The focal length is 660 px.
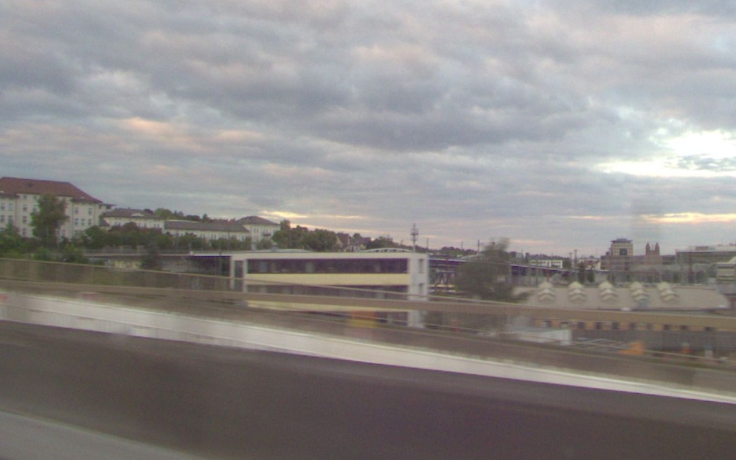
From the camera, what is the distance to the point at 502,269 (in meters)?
64.5

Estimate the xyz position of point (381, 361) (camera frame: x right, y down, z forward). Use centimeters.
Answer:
(30, 231, 1225)

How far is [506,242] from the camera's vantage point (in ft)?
215

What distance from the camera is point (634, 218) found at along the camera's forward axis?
14.2 metres

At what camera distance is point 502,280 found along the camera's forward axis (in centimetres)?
6555

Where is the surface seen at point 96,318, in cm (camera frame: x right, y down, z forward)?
(-665, 213, 1761)

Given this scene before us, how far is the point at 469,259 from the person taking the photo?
224ft

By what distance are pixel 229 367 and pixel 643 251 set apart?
9493 mm

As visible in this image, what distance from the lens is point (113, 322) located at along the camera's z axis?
56.5 ft

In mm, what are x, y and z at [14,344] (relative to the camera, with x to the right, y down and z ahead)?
(-2885, 911, 5928)

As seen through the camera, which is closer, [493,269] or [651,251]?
[651,251]

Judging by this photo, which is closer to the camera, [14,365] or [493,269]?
[14,365]

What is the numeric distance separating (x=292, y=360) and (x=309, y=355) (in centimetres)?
48

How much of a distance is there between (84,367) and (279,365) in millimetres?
8808

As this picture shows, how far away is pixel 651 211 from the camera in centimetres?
1403

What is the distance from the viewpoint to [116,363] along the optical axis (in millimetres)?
4947

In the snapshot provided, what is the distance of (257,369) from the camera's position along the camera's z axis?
46.7 ft

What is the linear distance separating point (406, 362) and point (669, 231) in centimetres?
658

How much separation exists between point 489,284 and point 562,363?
160ft

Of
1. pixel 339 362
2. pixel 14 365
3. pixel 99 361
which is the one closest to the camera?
pixel 99 361

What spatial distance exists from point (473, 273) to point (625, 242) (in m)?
50.1

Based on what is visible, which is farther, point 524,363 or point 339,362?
point 524,363

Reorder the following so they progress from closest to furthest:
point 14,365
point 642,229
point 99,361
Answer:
point 99,361
point 14,365
point 642,229
